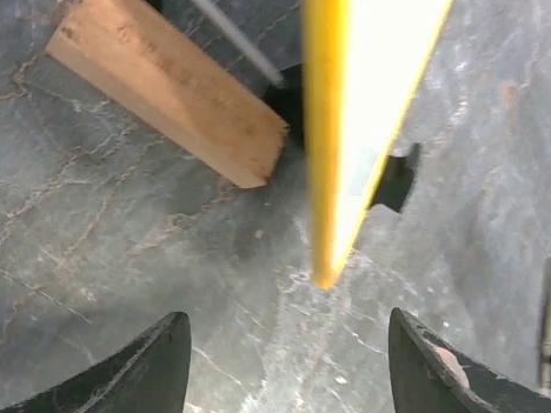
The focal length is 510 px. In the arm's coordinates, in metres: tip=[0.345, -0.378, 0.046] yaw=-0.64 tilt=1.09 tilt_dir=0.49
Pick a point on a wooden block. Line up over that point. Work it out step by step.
Wooden block: at (118, 44)
Where the gripper would land: (220, 318)
Offset right in the picture ≈ -0.044 m
Offset up in the picture ≈ 0.079 m
Picture right, in the arm's axes = (cos(yaw), sin(yaw)) = (cos(-0.64), sin(-0.64)) = (0.802, -0.597)
Picture up, in the arm's axes = (-sin(yaw), cos(yaw)) = (0.597, 0.802)
Move = offset right × picture right + offset up × picture up = -0.044 × (0.802, -0.597) + 0.079 × (0.597, 0.802) = (0.012, 0.090) m
Goal = tip + move = (0.345, -0.378) + (0.012, 0.090) = (0.357, -0.288) m
Distance to move = √(0.012² + 0.090²) = 0.091 m
Lined up to begin with (within 0.02 m)? 0.091 ≥ 0.02, so no
